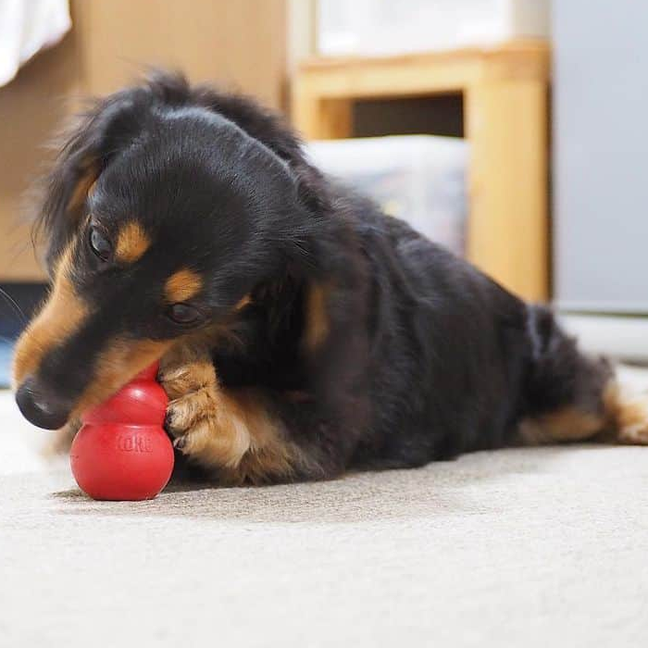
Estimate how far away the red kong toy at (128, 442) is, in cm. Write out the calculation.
Opposite edges: (151, 367), (150, 499)
Physical size ≈ 13.5 cm
Size in pixels = √((151 - 150)² + (499 - 367)²) = 132 px
Focal length ≈ 1280 px
Distance = focal length · physical size / size in pixels = 1280 · 13.5 / 132 = 130.9 cm
